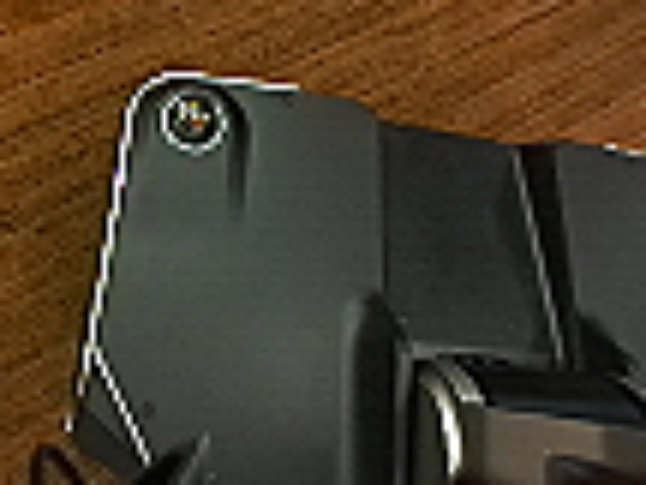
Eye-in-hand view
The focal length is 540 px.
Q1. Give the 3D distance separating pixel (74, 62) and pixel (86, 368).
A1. 48.3 cm

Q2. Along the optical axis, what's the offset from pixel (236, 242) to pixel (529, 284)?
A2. 10.8 cm

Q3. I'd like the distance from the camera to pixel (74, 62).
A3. 69.4 cm

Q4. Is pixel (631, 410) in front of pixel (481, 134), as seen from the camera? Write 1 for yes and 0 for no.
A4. 1

